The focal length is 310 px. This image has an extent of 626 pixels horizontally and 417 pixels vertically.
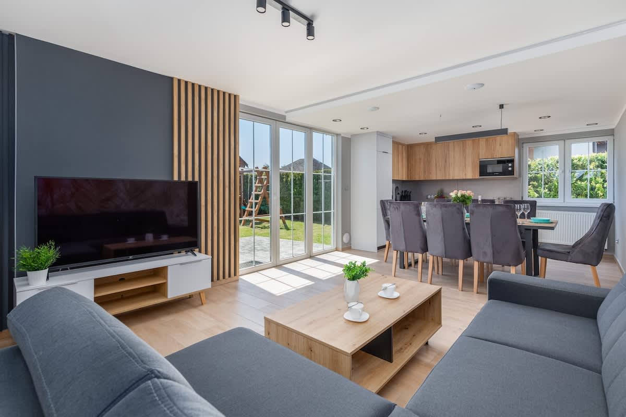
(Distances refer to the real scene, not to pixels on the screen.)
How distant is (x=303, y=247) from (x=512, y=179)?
14.9ft

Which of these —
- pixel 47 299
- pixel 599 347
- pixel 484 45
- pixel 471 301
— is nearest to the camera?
pixel 47 299

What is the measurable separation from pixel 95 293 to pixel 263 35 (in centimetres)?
254

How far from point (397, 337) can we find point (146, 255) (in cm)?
241

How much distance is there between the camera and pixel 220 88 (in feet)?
12.3

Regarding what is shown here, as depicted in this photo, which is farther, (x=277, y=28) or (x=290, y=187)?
(x=290, y=187)

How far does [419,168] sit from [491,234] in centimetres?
393

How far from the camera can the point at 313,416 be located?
987 mm

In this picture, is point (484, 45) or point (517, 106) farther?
point (517, 106)

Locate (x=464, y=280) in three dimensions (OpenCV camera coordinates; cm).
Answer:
(203, 96, 411)

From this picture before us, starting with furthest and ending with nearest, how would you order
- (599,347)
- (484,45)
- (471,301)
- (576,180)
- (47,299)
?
1. (576,180)
2. (471,301)
3. (484,45)
4. (599,347)
5. (47,299)

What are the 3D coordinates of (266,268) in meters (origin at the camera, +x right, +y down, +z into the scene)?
(-0.70, 0.91, 4.66)

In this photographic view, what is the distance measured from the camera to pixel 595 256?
10.8ft

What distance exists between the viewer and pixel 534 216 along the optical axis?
16.3 ft

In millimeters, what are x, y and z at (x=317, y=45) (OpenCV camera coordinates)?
(43, -1416, 2664)

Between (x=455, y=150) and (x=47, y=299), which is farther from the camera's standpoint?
(x=455, y=150)

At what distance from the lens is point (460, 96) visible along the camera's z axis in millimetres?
3674

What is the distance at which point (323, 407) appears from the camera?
40.6 inches

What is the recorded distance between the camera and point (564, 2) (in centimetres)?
205

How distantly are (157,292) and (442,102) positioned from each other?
157 inches

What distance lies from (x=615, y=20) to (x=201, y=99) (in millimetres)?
3802

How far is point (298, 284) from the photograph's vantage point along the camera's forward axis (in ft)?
12.7

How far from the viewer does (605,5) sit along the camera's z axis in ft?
6.80
